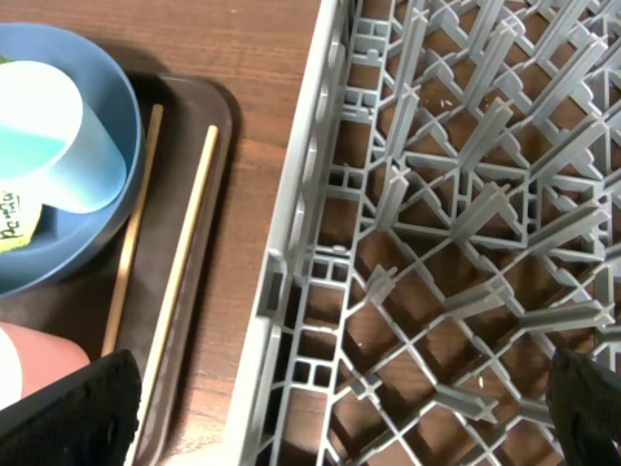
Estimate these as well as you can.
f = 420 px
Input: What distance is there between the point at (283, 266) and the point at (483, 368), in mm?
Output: It's about 145 mm.
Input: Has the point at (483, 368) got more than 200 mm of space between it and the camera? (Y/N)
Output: Y
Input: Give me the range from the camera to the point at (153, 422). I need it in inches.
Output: The point at (153, 422) sits about 10.5 in away.
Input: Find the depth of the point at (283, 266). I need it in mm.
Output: It's roughly 213 mm from the lens.
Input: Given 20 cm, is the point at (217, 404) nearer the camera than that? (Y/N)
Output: N
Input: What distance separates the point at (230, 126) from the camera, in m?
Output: It's 0.323 m away.
